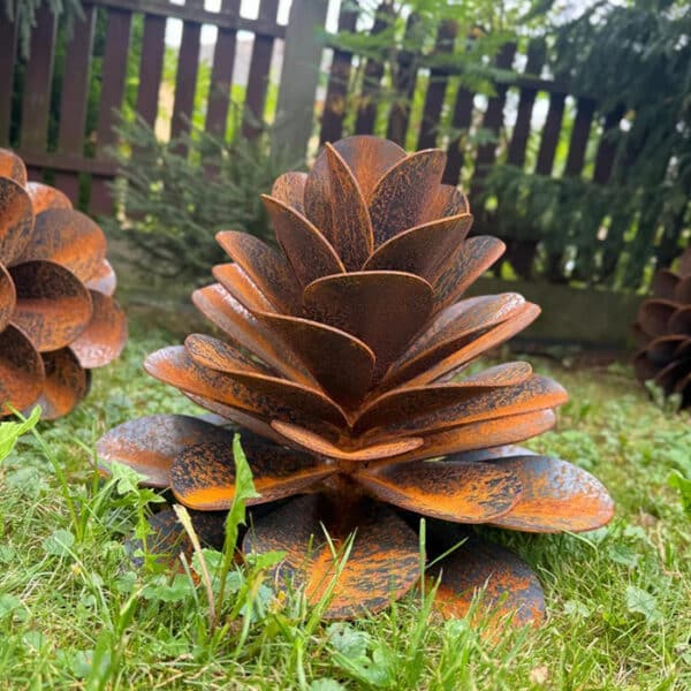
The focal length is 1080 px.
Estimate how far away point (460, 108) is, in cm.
433.7
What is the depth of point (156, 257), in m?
3.53
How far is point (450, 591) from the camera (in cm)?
138.6
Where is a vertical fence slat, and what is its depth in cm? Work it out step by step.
Pixel: (517, 157)
Edge pixels: (519, 274), (531, 42)
Size in pixels = √((531 - 519)² + (274 - 42)²) = 232 px
Real size ≈ 95.0 cm
Distance = focal length · real size / size in pixels = 1080 · 95.0 / 232 = 442.2 cm
